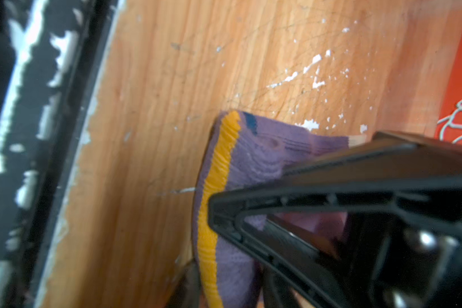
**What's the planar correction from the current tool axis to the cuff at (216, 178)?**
left: 5mm; up: 46mm

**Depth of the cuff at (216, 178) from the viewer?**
79mm

